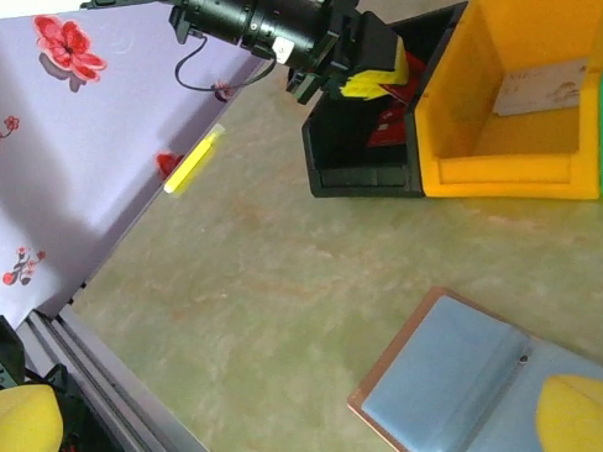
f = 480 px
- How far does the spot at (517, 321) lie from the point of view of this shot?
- about 0.306m
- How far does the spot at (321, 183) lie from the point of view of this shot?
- about 0.450m
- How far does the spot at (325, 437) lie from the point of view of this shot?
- about 0.332m
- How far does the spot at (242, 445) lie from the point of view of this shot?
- about 0.367m
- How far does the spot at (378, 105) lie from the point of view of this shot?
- about 0.513m
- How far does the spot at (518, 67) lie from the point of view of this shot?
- about 0.437m
